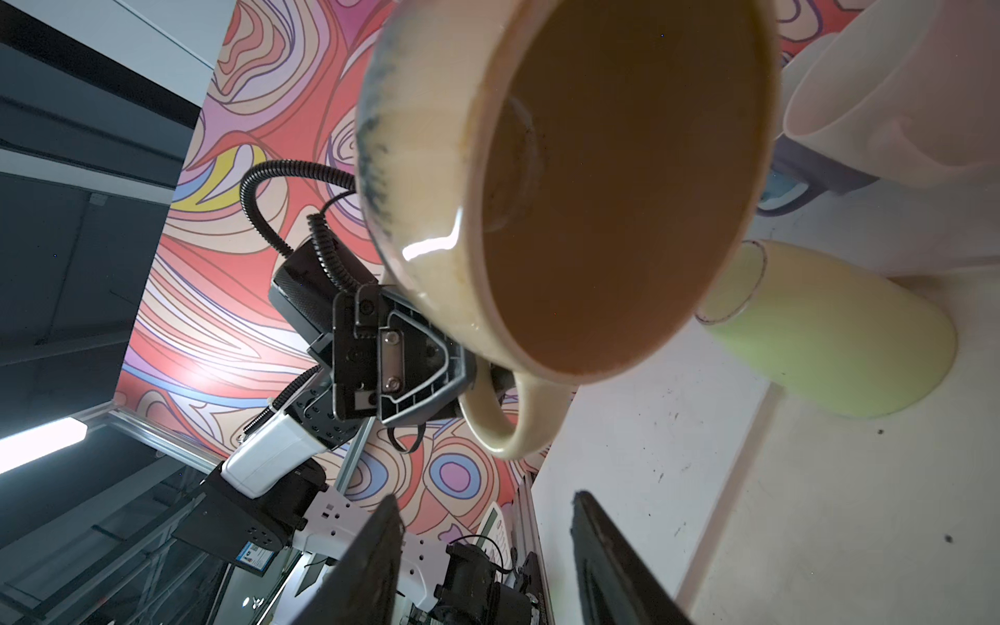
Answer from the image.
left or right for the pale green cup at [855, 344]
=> right
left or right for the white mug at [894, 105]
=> right
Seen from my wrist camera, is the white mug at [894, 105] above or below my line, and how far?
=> up: 0.095 m
